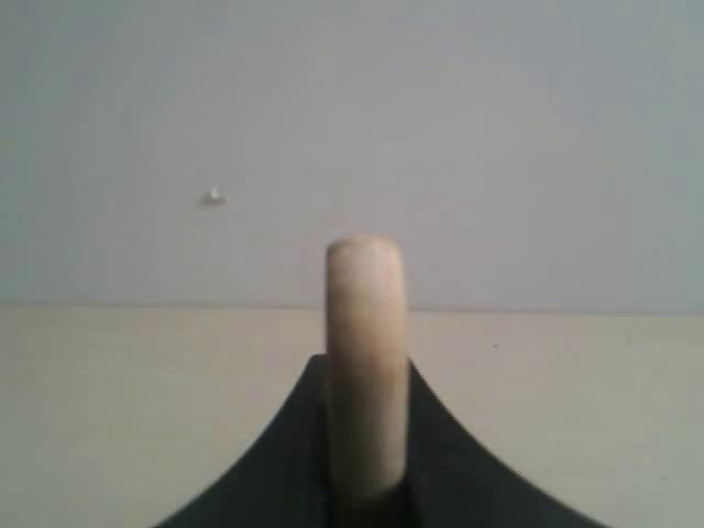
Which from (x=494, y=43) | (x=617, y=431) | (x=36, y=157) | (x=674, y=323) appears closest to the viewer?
(x=617, y=431)

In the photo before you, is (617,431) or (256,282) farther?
(256,282)

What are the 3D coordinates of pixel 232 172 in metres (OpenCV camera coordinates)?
(-0.117, -0.071, 0.540)

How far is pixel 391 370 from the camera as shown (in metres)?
0.078

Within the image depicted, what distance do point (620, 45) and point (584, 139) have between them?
0.257 feet

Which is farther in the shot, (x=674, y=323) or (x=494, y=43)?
(x=674, y=323)

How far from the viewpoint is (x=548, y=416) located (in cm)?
41.0

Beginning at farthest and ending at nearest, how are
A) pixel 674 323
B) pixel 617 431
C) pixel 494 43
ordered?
pixel 674 323, pixel 494 43, pixel 617 431

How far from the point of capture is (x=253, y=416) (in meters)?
0.435

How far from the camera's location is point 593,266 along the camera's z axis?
520 mm

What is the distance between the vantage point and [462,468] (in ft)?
0.241

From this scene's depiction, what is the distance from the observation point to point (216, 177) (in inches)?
21.43

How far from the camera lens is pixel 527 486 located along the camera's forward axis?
0.227ft

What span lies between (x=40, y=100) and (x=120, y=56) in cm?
10.2

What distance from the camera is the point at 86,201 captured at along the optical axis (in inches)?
22.76

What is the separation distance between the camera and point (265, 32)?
48.2 centimetres

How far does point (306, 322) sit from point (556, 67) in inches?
13.07

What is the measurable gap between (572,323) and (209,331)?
1.179ft

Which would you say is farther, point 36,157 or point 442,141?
point 36,157

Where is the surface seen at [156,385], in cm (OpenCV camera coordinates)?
(-17.1, 12.6, 48.2)

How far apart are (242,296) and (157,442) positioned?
0.203 meters

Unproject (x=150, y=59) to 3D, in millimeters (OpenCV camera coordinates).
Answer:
(-186, -170, 507)

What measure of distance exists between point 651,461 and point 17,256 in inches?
25.39
